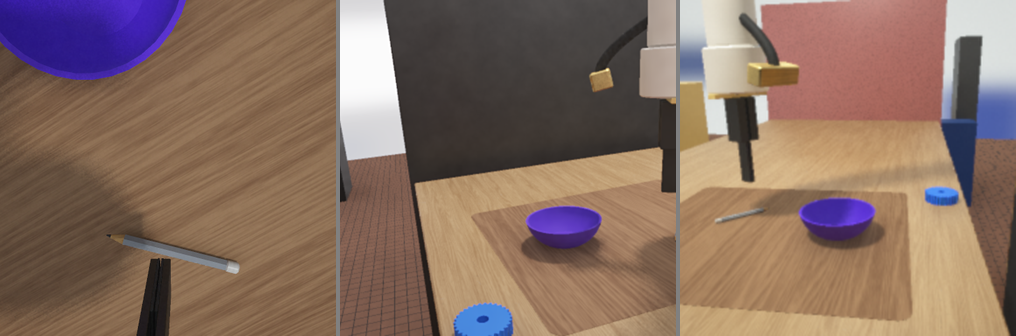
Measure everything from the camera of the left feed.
Q: What distance is the pencil near <176, 253> from the camera at?
a: 5.8 in
b: 8.2 in
A: b
Q: I want to know how far the surface at <53, 65> is from the camera.
a: 12.9 in
b: 3.3 in
c: 6.5 in
d: 1.7 in
A: c
Q: Now find how far the surface at <111, 19> is from the pencil near <176, 253>.
a: 5.5 in
b: 2.3 in
c: 8.5 in
d: 3.5 in
A: a
Q: what is distance of the surface at <111, 19> to the camera
a: 11.3 in
b: 4.6 in
c: 7.2 in
d: 17.8 in
A: c
Q: If you stretched a string from the surface at <53, 65> straight to the surface at <44, 162>, how long would it be?
a: 2.6 in
b: 5.4 in
A: a
Q: What's the distance to the surface at <38, 261> from the camera position?
a: 8.7 in
b: 4.0 in
A: a
Q: What's the distance from my viewpoint to the surface at <270, 222>?
a: 13.0 in
b: 8.2 in
A: b
